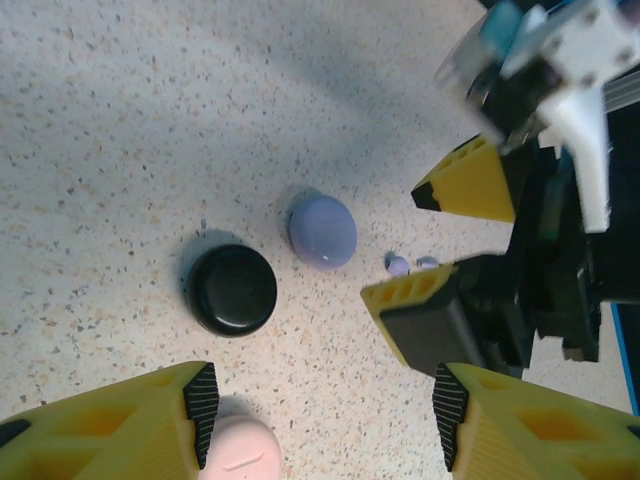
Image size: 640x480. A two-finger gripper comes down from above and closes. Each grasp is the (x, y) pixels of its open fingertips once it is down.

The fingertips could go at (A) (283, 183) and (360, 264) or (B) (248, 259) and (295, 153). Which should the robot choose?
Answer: A

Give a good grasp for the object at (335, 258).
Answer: [[301, 185], [336, 285]]

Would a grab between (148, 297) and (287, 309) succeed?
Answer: Yes

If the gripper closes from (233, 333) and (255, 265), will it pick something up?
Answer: No

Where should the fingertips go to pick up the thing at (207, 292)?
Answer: [[212, 228], [240, 356]]

